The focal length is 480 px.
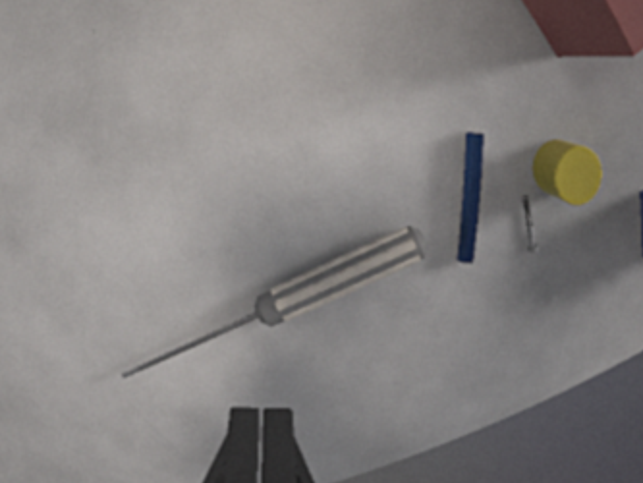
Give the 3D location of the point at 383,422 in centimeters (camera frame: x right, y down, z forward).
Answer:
(3.4, 9.3, 23.4)

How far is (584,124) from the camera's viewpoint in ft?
0.631

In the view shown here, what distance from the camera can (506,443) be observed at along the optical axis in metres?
1.213

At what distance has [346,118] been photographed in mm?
185

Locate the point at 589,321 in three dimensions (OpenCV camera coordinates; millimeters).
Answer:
(145, 38, 225)

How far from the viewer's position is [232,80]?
177 millimetres

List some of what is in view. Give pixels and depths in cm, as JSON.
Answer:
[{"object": "screwdriver", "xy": [321, 284], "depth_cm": 19.0}, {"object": "cylinder", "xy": [568, 170], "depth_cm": 17.7}, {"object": "bolt", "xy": [530, 225], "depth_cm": 20.1}]

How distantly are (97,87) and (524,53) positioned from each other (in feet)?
0.577

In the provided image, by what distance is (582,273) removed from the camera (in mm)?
216

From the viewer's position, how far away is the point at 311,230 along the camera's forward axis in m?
0.199

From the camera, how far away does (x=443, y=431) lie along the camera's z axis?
23.9cm

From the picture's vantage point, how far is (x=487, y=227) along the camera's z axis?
20.4cm

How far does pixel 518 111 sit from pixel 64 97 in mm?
189
